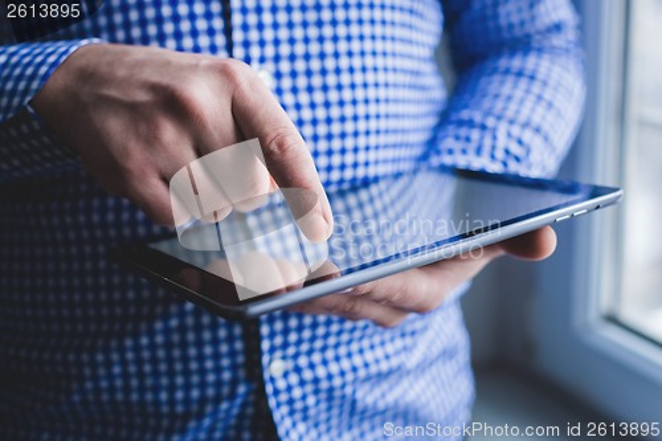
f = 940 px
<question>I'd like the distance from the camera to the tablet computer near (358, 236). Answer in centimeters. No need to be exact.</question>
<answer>Roughly 46cm.</answer>
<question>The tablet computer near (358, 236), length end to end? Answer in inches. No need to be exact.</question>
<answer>9in end to end.</answer>
